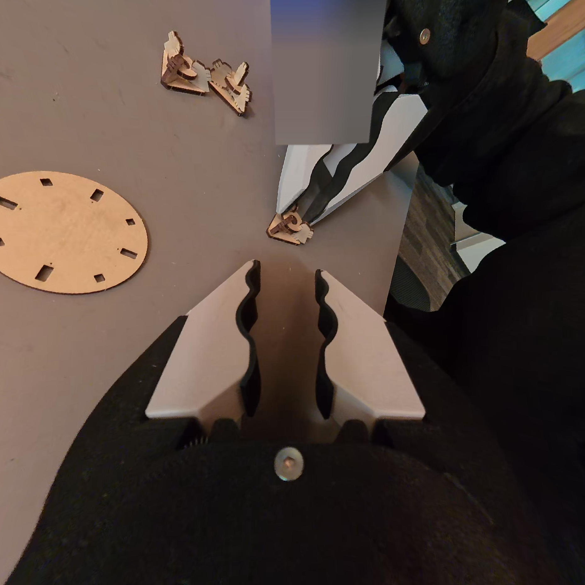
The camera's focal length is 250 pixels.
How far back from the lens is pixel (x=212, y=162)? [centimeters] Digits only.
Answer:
16.2
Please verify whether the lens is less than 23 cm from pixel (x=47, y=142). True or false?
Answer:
True.
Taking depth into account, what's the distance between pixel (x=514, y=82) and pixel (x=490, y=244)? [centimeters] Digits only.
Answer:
305.0
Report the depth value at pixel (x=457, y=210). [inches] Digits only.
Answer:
137.3
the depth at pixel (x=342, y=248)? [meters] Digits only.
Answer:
0.229
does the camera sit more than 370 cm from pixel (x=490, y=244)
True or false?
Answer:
False.
